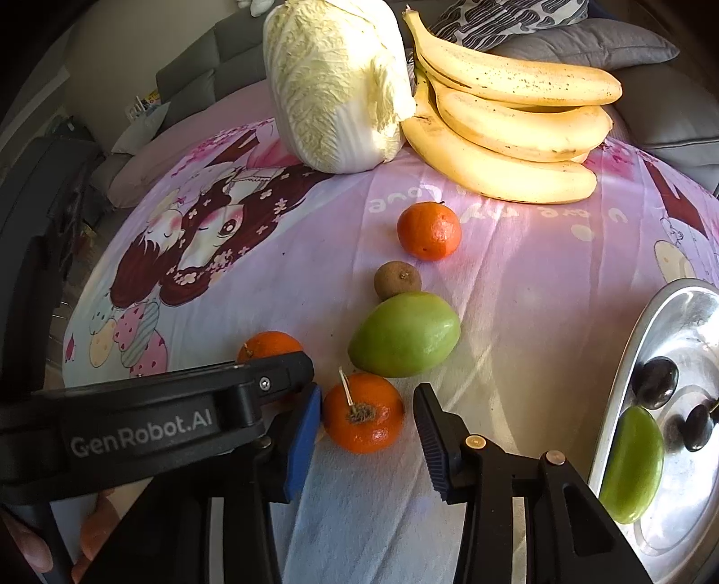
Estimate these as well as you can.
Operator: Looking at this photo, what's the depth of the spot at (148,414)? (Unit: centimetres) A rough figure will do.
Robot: It's roughly 4 cm from the lens.
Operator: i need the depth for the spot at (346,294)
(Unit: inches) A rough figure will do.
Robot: Depth: 7 in.
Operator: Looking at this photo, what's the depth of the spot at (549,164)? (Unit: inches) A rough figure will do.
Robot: Depth: 6 in.
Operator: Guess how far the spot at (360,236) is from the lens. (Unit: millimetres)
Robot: It's about 182 mm away.
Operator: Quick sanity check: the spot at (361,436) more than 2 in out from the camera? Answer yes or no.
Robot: yes
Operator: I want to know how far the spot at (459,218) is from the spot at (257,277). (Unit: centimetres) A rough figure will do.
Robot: I get 15 cm.
